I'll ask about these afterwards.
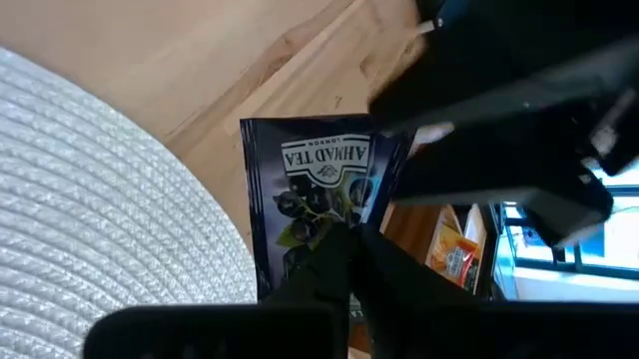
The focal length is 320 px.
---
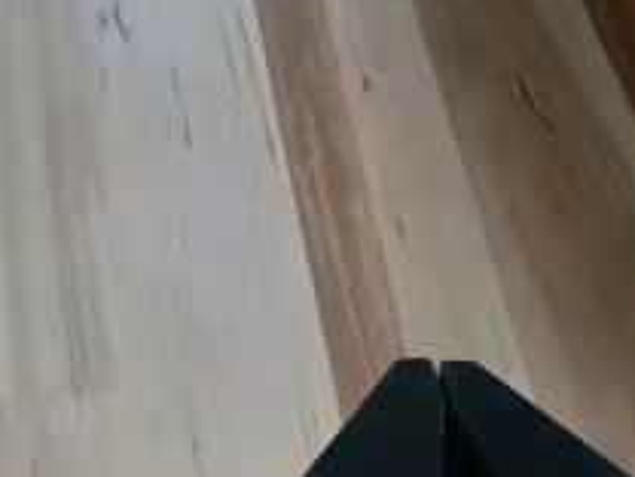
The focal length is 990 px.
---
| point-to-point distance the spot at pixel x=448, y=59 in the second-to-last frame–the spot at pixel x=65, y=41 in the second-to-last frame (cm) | 14 |
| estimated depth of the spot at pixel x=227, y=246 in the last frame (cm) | 24 |
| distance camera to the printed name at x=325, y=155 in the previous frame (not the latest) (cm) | 11 |
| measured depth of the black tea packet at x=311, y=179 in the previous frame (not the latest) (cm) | 11 |
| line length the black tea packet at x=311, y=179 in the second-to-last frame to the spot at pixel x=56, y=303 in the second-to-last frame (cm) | 10 |
